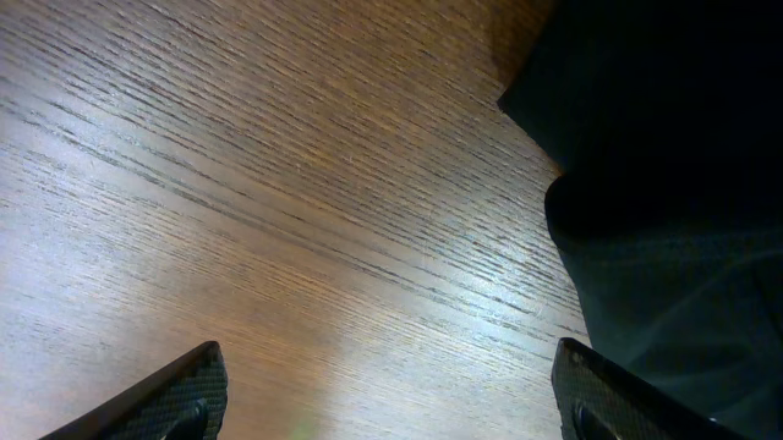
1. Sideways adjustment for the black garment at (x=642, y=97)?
2.3 inches to the right.
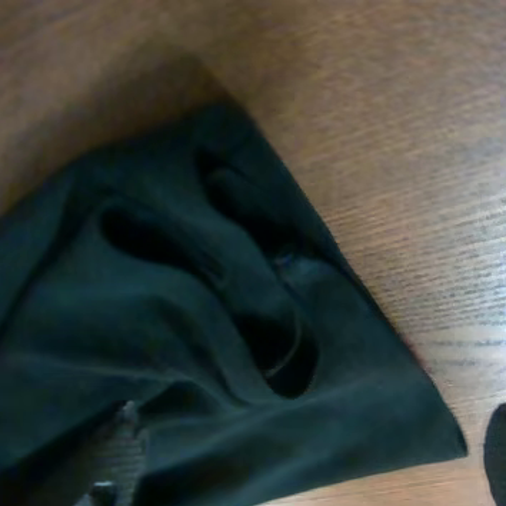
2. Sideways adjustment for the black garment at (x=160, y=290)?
2.1 inches to the left.
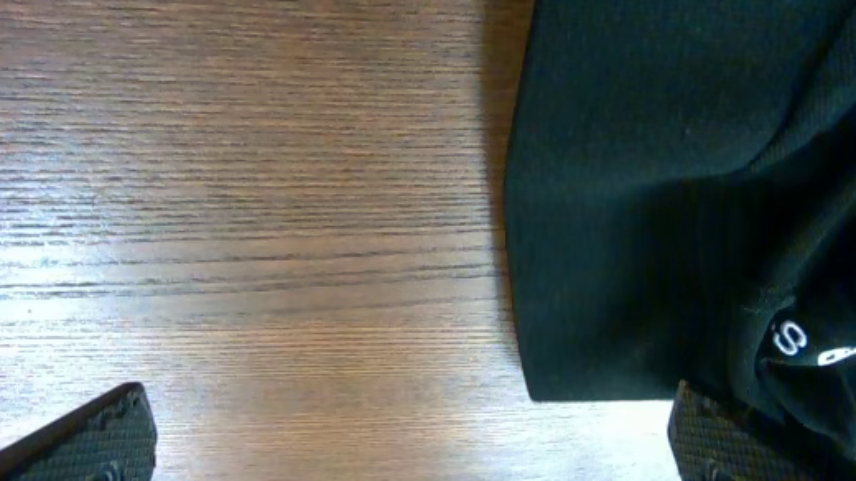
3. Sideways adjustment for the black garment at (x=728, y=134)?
2.9 inches to the right.
